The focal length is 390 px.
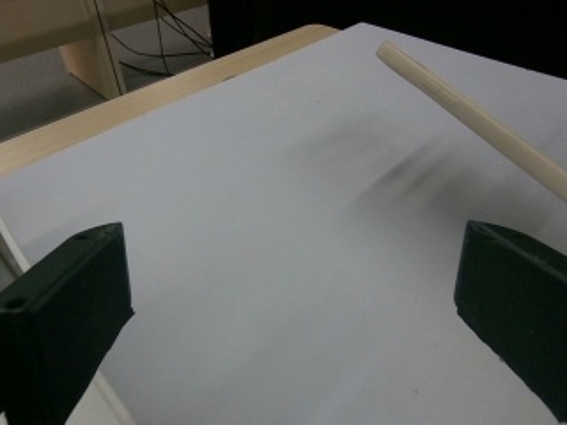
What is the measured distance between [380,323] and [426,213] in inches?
4.41

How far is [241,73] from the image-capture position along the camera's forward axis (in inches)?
20.91

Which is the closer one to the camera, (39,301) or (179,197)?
(39,301)

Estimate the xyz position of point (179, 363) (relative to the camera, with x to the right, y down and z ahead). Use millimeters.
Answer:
(-59, 86, 214)

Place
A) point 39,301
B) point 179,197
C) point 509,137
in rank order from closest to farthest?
point 39,301, point 509,137, point 179,197

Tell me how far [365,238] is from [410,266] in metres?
0.037

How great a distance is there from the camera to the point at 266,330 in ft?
0.761

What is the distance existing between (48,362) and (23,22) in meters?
1.683

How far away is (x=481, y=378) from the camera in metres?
0.217

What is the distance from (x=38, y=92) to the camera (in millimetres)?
1832

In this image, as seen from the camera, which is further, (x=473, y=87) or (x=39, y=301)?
(x=473, y=87)

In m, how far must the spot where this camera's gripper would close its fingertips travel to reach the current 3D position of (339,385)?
0.132

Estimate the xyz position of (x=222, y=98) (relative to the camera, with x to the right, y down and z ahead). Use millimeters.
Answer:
(-71, -132, 440)

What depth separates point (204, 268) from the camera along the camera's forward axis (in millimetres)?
265

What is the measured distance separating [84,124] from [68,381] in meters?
0.437

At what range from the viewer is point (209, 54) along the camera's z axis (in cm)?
210.5

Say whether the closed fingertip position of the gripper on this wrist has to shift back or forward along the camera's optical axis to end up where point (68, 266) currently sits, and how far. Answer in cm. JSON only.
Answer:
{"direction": "back", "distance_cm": 4.4}

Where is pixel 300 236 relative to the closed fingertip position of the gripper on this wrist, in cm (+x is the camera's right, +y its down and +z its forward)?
(0.9, 1.0, 17.5)

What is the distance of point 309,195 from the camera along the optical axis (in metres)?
0.322

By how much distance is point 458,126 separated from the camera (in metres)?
0.401

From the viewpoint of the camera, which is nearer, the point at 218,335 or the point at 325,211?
the point at 218,335

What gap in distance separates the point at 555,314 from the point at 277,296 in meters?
0.190

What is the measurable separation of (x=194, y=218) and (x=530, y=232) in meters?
0.257

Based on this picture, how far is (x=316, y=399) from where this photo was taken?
20.5 cm

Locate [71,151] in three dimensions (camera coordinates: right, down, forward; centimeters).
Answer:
(-20.5, -5.9, 35.9)

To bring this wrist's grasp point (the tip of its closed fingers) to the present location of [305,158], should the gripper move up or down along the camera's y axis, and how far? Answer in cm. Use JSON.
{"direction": "up", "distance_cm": 5.8}

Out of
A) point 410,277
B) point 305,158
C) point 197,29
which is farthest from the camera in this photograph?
point 197,29
